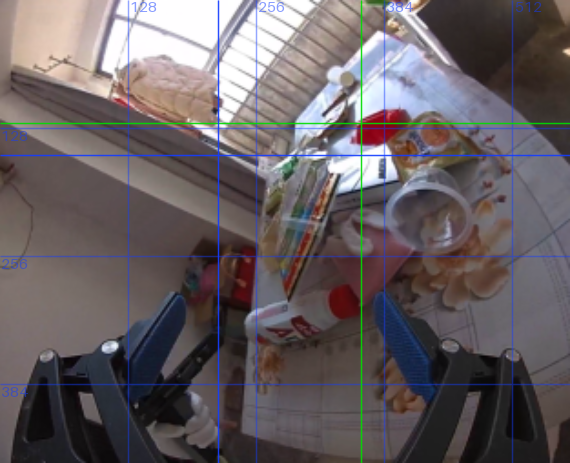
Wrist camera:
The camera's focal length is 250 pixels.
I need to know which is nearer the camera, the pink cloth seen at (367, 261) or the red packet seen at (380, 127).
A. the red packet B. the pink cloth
B
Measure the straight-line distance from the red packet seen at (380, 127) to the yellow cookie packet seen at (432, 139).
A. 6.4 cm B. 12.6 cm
B
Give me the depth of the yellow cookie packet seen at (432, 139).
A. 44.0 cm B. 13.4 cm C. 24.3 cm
C
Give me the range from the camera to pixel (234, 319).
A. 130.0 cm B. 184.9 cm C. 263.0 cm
A
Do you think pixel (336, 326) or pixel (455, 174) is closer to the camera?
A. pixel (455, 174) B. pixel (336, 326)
A
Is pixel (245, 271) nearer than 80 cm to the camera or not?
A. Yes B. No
B
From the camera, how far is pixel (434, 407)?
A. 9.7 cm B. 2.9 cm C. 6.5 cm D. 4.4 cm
D
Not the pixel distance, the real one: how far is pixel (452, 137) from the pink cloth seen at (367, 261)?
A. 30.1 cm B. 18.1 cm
B
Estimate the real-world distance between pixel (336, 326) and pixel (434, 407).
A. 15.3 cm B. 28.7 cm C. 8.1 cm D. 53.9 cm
B
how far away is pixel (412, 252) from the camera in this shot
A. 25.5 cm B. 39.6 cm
A
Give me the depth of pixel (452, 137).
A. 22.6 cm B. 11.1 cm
A
